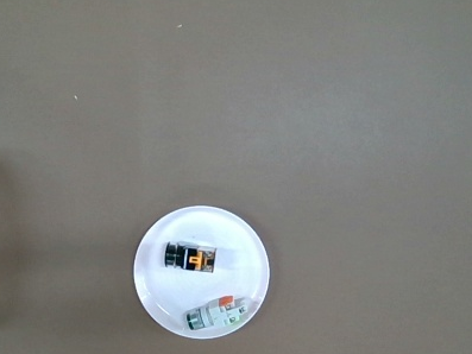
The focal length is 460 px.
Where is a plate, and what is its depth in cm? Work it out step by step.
Location: (171, 291)
Edge pixels: (133, 272), (269, 272)
Size in the image = 269 - 133 = 136 px
True size: about 18.6 cm
Depth = focal length * true size / size in the image = 460 * 18.6 / 136 = 62.9 cm
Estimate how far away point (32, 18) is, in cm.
60.9
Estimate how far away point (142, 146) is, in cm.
62.6
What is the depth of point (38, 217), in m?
0.643
